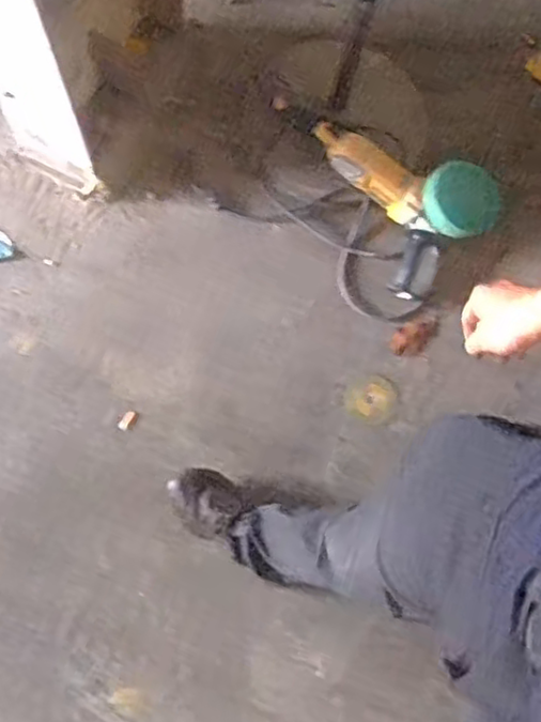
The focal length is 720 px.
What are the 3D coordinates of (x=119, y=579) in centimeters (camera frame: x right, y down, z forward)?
(-28.2, 38.2, 135.5)

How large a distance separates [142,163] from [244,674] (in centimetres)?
101.4

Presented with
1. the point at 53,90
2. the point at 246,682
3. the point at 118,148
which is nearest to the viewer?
the point at 53,90

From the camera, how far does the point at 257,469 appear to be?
142.2cm

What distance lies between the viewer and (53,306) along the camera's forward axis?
1.47 m

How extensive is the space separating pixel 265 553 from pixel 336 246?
0.65m

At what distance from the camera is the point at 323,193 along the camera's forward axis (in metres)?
1.53

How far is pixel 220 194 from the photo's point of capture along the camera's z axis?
1542 millimetres

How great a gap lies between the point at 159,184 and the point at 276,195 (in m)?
0.26

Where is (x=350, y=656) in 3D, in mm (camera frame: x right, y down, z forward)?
(131, 501, 1362)

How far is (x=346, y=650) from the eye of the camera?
1364mm

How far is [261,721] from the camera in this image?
1.33 meters

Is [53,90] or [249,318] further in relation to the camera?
[249,318]

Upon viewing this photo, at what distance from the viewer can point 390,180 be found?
146.6 cm

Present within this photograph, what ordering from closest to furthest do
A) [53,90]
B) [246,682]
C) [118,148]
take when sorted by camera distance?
[53,90] < [246,682] < [118,148]

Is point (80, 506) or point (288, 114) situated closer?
point (80, 506)

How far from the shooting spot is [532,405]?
1.43 meters

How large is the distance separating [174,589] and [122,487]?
20.5 centimetres

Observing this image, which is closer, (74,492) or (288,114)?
(74,492)

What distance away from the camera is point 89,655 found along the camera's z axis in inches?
51.93

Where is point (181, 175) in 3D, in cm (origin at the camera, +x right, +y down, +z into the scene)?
(-20.2, -41.7, 152.6)

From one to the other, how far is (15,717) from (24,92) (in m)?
1.10

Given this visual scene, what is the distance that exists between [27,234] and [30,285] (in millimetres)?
115
